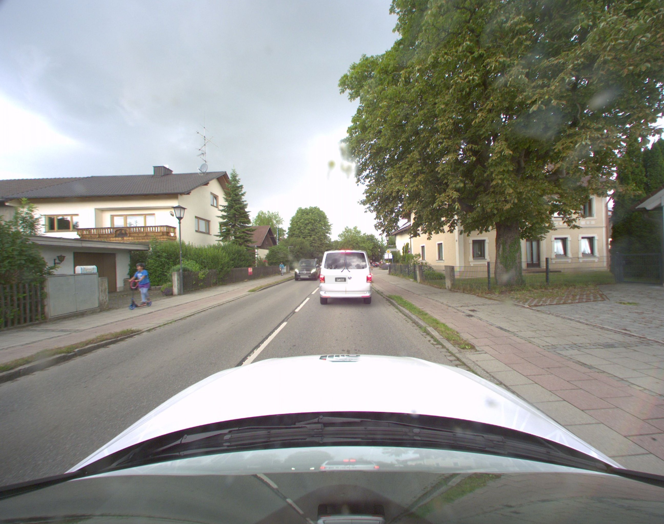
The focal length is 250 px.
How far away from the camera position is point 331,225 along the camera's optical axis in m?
61.3

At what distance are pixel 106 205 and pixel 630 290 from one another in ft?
95.7

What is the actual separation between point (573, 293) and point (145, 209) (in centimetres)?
2569

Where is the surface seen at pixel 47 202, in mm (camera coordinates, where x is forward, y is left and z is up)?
(18935, 22068, 4380)

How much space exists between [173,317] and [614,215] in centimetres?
1902

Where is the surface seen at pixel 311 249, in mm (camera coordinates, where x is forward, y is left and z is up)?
(53021, 5403, 2369)

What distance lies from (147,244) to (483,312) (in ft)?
72.7

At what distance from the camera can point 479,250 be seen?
59.8 ft

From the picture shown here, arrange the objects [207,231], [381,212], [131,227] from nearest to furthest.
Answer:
[381,212] → [131,227] → [207,231]

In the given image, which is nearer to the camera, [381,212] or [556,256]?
[381,212]

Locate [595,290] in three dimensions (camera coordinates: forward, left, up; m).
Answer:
(7.93, -8.27, -0.95)

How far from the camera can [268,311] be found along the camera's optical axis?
779cm

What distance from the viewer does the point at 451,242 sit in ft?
61.0

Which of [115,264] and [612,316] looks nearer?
[612,316]

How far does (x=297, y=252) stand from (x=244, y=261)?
21720 millimetres

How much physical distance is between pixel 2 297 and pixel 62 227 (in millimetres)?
22496

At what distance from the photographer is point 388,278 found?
20.9 m

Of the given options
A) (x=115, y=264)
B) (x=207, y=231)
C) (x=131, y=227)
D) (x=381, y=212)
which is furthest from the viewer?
(x=207, y=231)

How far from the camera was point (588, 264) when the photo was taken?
17931mm

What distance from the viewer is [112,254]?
48.0 ft

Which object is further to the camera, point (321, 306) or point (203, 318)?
point (321, 306)

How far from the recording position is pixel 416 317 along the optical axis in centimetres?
630

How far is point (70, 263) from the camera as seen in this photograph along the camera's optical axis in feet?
40.3
